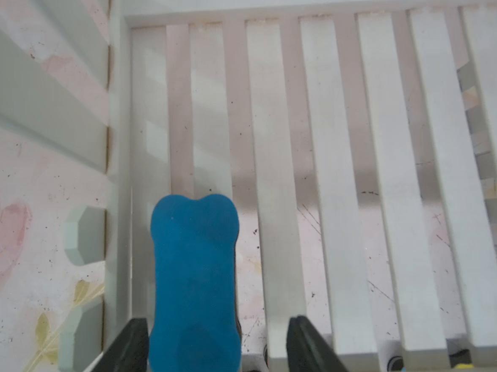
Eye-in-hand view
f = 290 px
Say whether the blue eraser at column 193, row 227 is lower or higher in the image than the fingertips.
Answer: higher
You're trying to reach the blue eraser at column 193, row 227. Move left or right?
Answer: left
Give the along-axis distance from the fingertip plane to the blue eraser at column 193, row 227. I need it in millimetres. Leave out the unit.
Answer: 36
